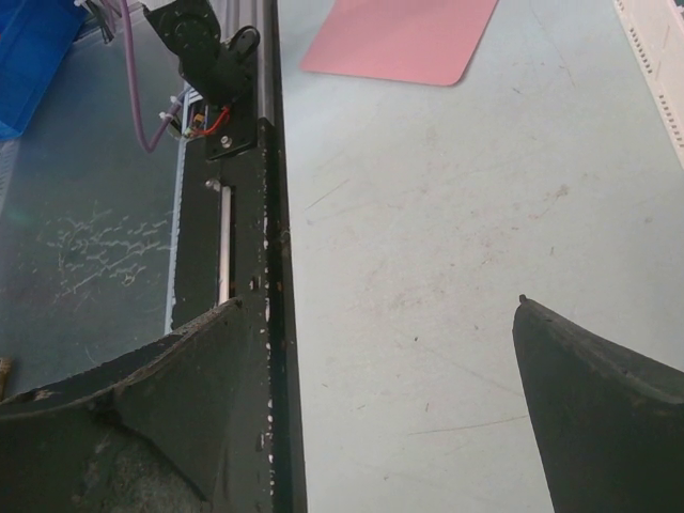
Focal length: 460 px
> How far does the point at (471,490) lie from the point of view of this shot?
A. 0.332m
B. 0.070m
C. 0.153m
A
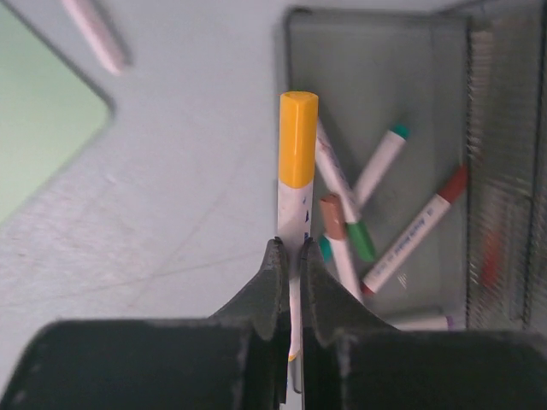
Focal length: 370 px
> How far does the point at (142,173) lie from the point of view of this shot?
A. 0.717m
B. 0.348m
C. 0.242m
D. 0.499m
C
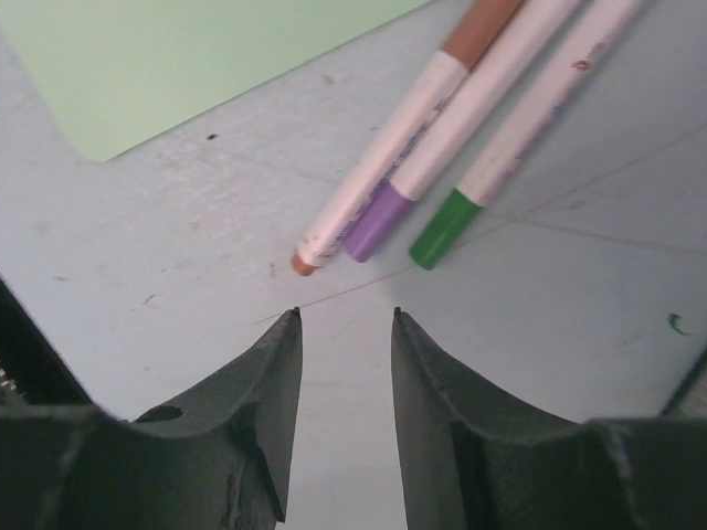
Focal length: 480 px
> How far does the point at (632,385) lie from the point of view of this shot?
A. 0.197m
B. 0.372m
A
